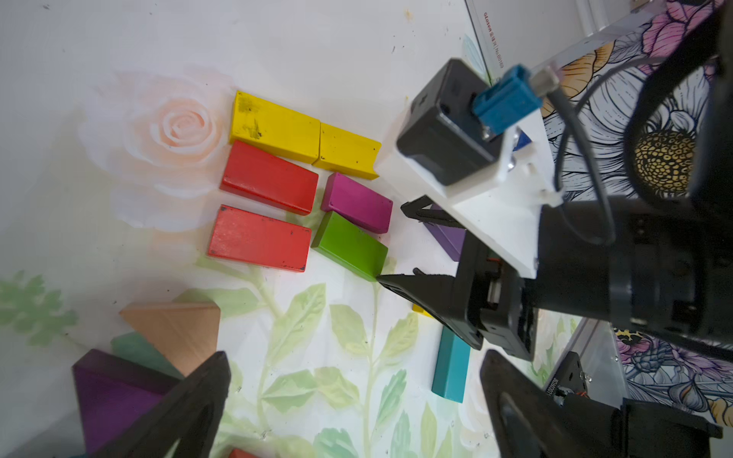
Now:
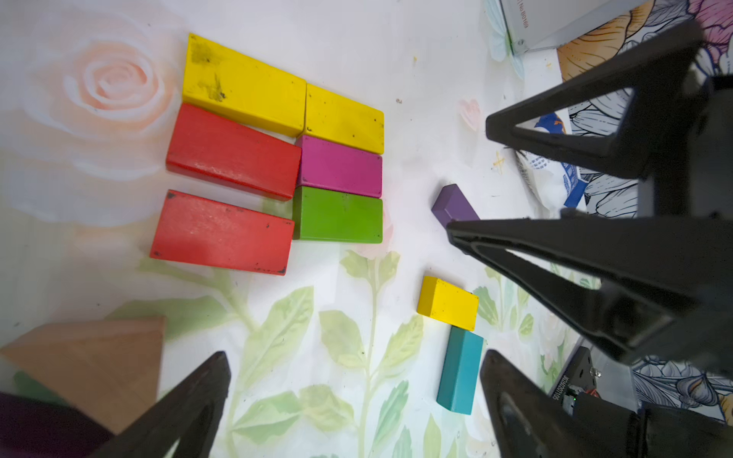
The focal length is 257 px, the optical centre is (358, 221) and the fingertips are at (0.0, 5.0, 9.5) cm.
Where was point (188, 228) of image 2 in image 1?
[234, 233]
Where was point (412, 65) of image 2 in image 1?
[404, 104]
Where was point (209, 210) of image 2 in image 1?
[249, 220]
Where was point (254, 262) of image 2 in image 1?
[281, 260]
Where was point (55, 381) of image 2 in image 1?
[153, 336]
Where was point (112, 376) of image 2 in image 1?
[188, 338]
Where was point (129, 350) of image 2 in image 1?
[200, 320]
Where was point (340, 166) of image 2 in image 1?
[349, 187]
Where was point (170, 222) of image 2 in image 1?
[221, 228]
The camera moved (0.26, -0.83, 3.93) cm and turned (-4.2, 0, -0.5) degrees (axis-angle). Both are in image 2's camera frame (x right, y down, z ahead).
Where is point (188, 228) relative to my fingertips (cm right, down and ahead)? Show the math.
Match in image 1: (234, 233)
Lens distortion: small
Without the rotation = (234, 233) rotated by (4.2, 0, 0.5) degrees = (234, 213)
Disparity in x = 234 - 188 = 46 px
Pixels from centre = 234 - 358 = -124 px
Depth = (focal length * move right - pixels from centre * move ahead) / disparity = (257 * 0.26 - (-124) * 3.93) / 46 = (66.82 - (-487.32)) / 46 = 554.14 / 46 = 12.0 cm
Right of the camera = (x - centre x) * depth / focal length = (188 - 358) * 12.0 / 257 = -7.9 cm
Down from the camera = (y - centre y) * depth / focal length = (228 - 221) * 12.0 / 257 = 0.3 cm
From the fingertips = (right, down, depth) - fingertips = (-7.9, 0.3, 12.0) - (0.0, 5.0, 9.5) = (-7.9, -4.7, 2.5) cm
Between the fingers? no
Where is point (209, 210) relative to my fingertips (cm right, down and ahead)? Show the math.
Match in image 1: (249, 220)
Lens distortion: small
Without the rotation = (249, 220) rotated by (4.2, 0, 0.5) degrees = (249, 200)
Disparity in x = 249 - 209 = 40 px
Pixels from centre = 249 - 358 = -109 px
Depth = (focal length * move right - pixels from centre * move ahead) / disparity = (257 * 0.26 - (-109) * 3.93) / 40 = (66.82 - (-428.37)) / 40 = 495.19 / 40 = 12.4 cm
Right of the camera = (x - centre x) * depth / focal length = (209 - 358) * 12.4 / 257 = -7.2 cm
Down from the camera = (y - centre y) * depth / focal length = (210 - 221) * 12.4 / 257 = -0.5 cm
From the fingertips = (right, down, depth) - fingertips = (-7.2, -0.5, 12.4) - (0.0, 5.0, 9.5) = (-7.2, -5.5, 2.9) cm
Between the fingers? no
